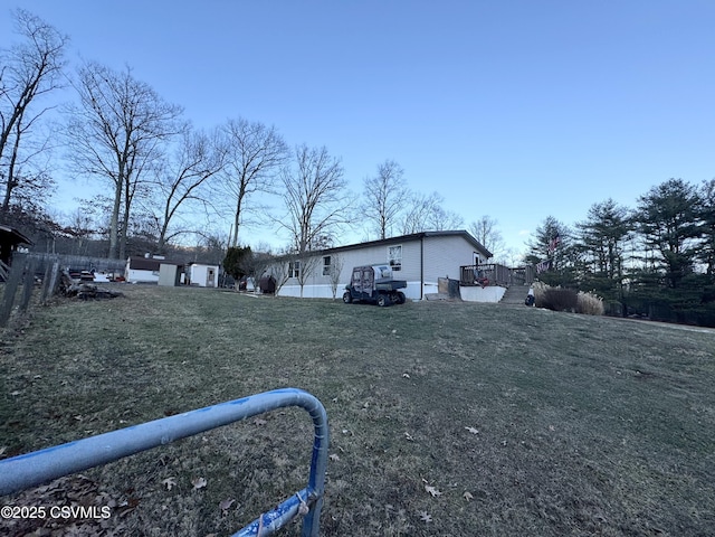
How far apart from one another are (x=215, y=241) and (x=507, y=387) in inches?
1651

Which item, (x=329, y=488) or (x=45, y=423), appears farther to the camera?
(x=45, y=423)

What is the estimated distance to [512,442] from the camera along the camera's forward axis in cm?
375

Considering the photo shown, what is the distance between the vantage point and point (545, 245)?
124 ft

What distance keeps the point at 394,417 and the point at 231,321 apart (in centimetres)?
673

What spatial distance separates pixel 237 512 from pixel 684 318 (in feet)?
114

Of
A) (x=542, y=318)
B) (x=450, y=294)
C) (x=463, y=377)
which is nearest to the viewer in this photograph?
(x=463, y=377)

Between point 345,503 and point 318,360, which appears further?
point 318,360

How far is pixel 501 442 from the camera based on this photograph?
373 centimetres

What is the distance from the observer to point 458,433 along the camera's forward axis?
151 inches

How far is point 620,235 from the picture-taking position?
3014 centimetres

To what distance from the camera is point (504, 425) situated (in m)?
4.09

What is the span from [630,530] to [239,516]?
10.7ft

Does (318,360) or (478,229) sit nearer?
(318,360)

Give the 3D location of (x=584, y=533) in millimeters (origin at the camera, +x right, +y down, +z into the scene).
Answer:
(1894, 2201, 2576)

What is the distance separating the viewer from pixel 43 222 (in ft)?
63.0

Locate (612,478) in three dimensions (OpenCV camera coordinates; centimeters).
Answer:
(267, 219, 324)

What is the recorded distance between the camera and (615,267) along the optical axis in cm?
3028

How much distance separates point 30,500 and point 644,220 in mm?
37866

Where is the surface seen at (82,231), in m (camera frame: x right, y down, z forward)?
(-29.86, -4.06, 33.53)

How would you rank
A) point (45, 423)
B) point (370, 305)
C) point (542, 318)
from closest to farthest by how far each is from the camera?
point (45, 423), point (542, 318), point (370, 305)

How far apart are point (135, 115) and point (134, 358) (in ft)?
104

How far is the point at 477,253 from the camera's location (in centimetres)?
2277
